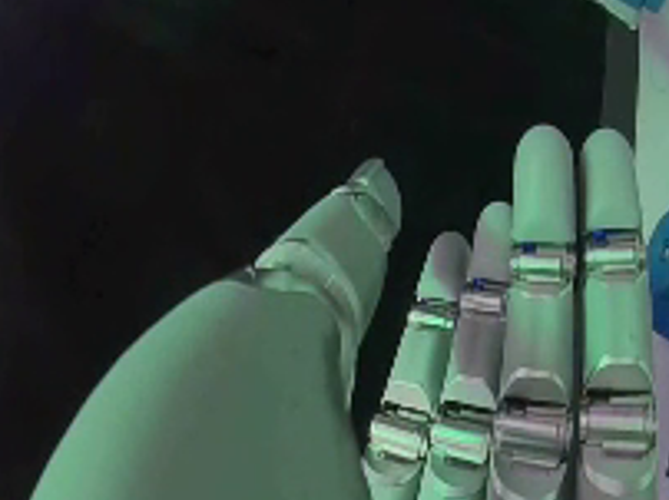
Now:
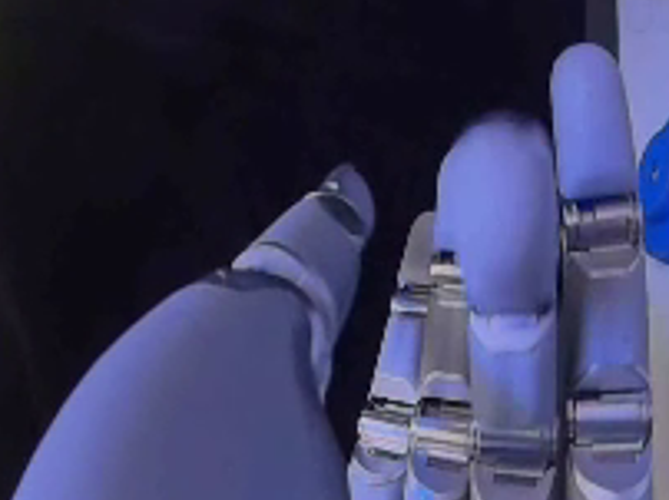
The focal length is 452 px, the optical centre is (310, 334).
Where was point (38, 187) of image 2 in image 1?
[49, 183]
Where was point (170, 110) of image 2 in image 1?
[184, 118]
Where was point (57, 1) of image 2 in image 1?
out of view
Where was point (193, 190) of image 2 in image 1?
[204, 201]
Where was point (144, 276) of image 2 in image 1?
[151, 283]
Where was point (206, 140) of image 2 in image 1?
[219, 151]
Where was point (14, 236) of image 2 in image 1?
[23, 231]
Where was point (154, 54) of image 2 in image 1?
[170, 58]
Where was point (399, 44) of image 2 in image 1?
[416, 69]
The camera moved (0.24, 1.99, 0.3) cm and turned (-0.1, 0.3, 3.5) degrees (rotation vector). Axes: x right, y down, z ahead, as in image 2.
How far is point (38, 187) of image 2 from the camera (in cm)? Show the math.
Same point in image 1: (49, 183)
Lens distortion: too large to triangulate
Depth by eye ≈ 64.9 cm
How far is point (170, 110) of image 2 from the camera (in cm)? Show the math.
Same point in image 1: (184, 118)
Lens distortion: too large to triangulate
Depth by eye ≈ 63.7 cm
